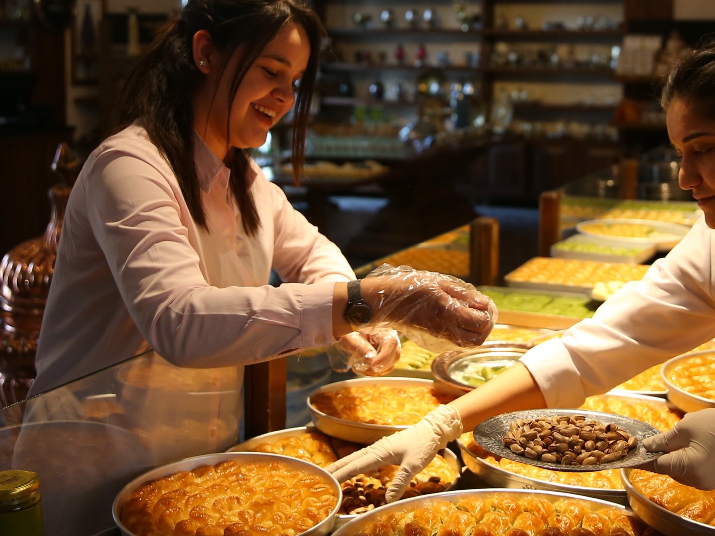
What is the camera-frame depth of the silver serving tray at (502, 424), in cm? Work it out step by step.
Edges: (476, 427), (659, 434)
Physical size across the view ≈ 27.7 cm
Size in pixels = sqrt((659 - 476)^2 + (434 - 427)^2) = 183 px
Focal length ≈ 990 px
Depth = focal length * physical size / size in pixels = 990 * 27.7 / 183 = 149.9 cm
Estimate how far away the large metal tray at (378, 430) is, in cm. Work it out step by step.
Edges: (308, 400), (429, 394)
Physical size across the view ≈ 21.8 cm
Size in pixels = sqrt((429 - 308)^2 + (400 - 394)^2) = 121 px
Depth = focal length * physical size / size in pixels = 990 * 21.8 / 121 = 178.4 cm
